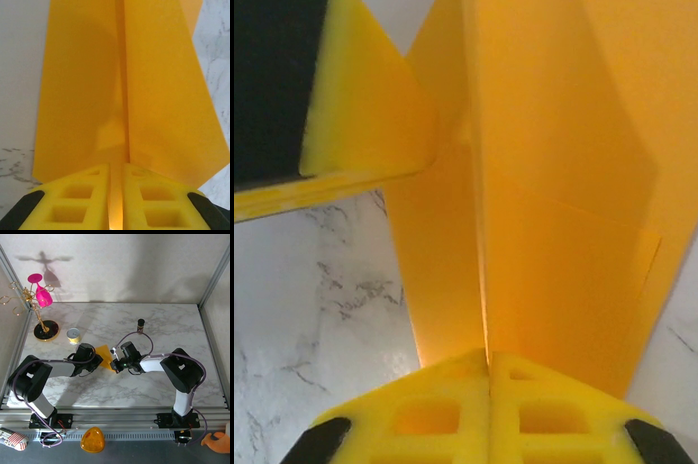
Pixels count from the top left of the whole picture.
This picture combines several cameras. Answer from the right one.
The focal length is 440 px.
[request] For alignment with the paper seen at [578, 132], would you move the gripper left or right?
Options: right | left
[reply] right
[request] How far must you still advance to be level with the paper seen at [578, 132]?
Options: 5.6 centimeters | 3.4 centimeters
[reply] 3.4 centimeters
